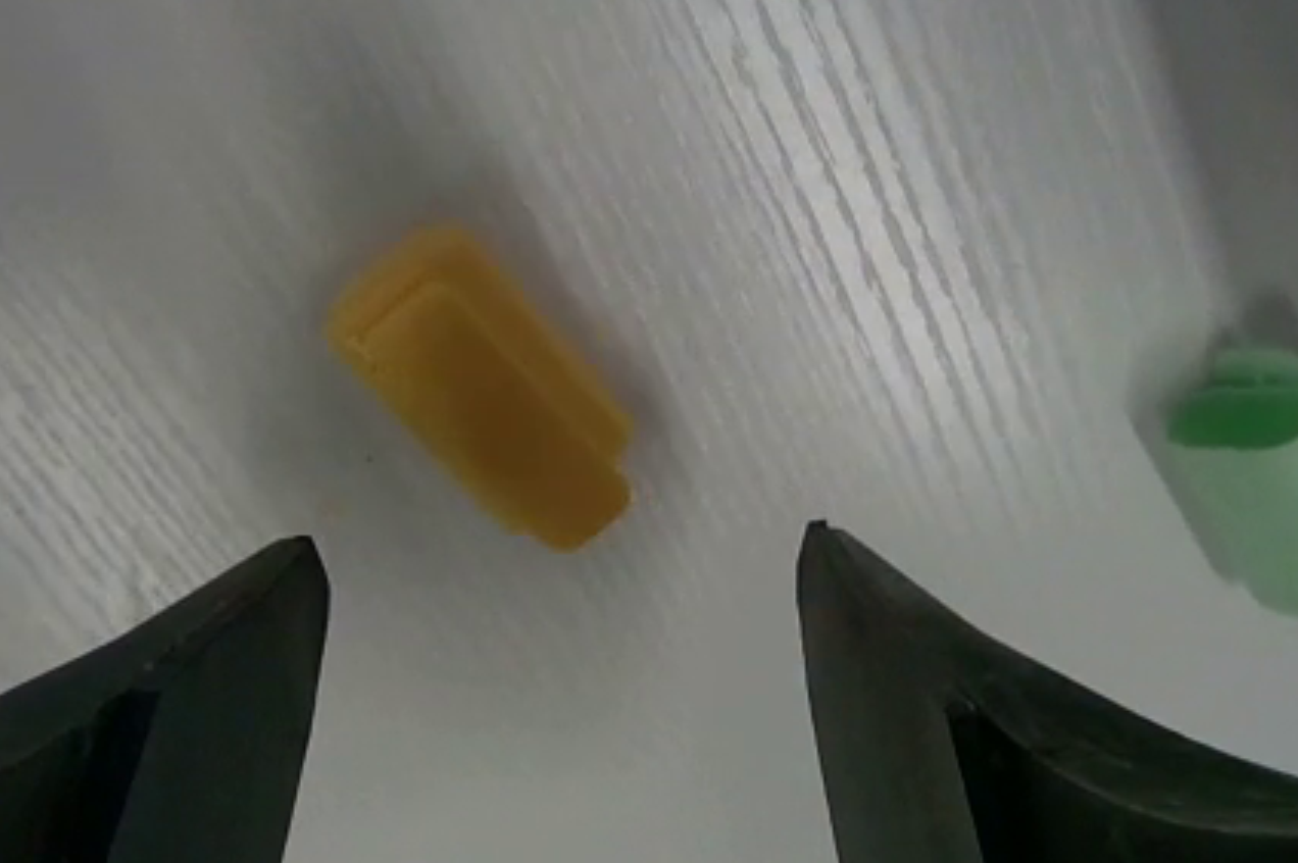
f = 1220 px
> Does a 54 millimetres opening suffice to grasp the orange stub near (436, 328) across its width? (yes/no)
Yes
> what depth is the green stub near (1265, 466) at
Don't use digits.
One hundred seventy-three millimetres
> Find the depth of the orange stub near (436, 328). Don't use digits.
One hundred fifty-three millimetres
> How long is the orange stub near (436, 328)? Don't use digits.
Forty-six millimetres
